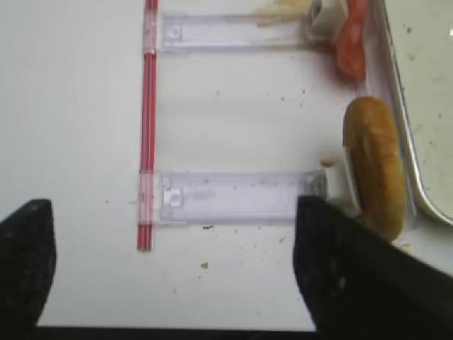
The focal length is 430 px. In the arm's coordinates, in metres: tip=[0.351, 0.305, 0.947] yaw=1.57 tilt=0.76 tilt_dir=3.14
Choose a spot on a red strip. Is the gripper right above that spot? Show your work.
Red strip: pixel (148, 113)
Spot straight below the gripper: (171, 273)
Gap right in the image ≈ -0.017 m
Gap up in the image ≈ 0.119 m
Image right, in the arm's axes = (cos(yaw), sin(yaw)) = (cos(1.57), sin(1.57)) = (0.001, 1.000)
Image up, in the arm's axes = (-sin(yaw), cos(yaw)) = (-1.000, 0.001)
Move = gap right · image right + gap up · image up = -0.017 · (0.001, 1.000) + 0.119 · (-1.000, 0.001) = (-0.119, -0.017) m
New position = tip + move = (0.351, 0.305) + (-0.119, -0.017) = (0.232, 0.288) m
Length of the move = √((-0.119)² + (-0.017)²) = 0.120 m
Lined up (within 0.02 m)? 0.120 ≥ 0.02, so no
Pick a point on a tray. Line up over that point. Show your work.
Tray: pixel (410, 157)
Spot straight below the gripper: (171, 273)
Gap right in the image ≈ 0.173 m
Gap up in the image ≈ 0.076 m
Image right, in the arm's axes = (cos(yaw), sin(yaw)) = (cos(1.57), sin(1.57)) = (0.001, 1.000)
Image up, in the arm's axes = (-sin(yaw), cos(yaw)) = (-1.000, 0.001)
Move = gap right · image right + gap up · image up = 0.173 · (0.001, 1.000) + 0.076 · (-1.000, 0.001) = (-0.076, 0.173) m
New position = tip + move = (0.351, 0.305) + (-0.076, 0.173) = (0.275, 0.478) m
Length of the move = √((-0.076)² + 0.173²) = 0.189 m
Lined up before moving (within 0.02 m)? 0.189 ≥ 0.02, so no
